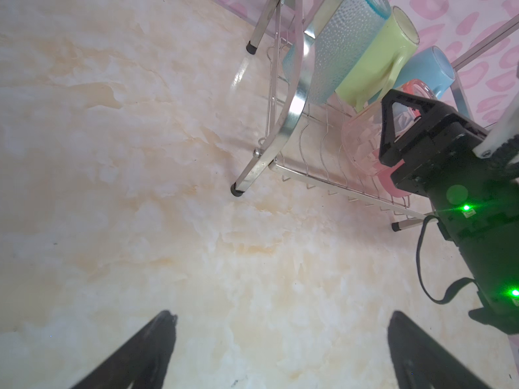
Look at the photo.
Is the blue mug in the direction the gripper goes when it moves left in the camera image?
Answer: no
If the blue mug is the target, which direction of camera turn would correct the aim, right or left?
Answer: right
Is there more horizontal room between the dimpled yellow-green tumbler and the left edge of the photo than between it and the right edge?
Answer: yes
Swinging the camera to the right, is the dimpled yellow-green tumbler lost from view later or earlier than the middle of the current shot?
Answer: later
